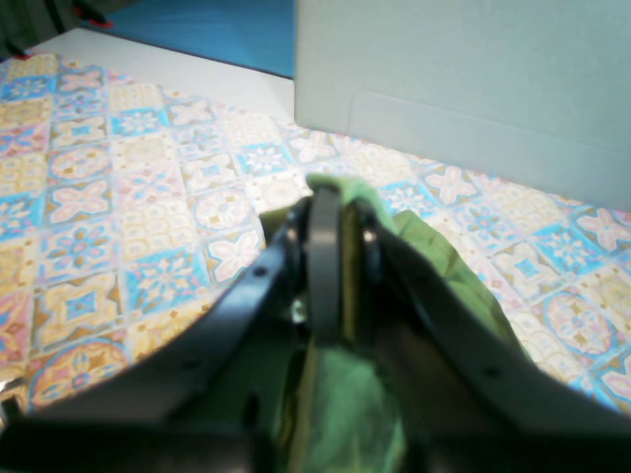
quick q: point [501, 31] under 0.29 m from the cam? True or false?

false

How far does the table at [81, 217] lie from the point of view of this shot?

approximately 46.5 cm

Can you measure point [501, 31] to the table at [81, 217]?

approximately 58.0 cm

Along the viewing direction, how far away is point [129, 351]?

approximately 36.2 cm

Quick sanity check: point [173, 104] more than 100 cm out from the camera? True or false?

false

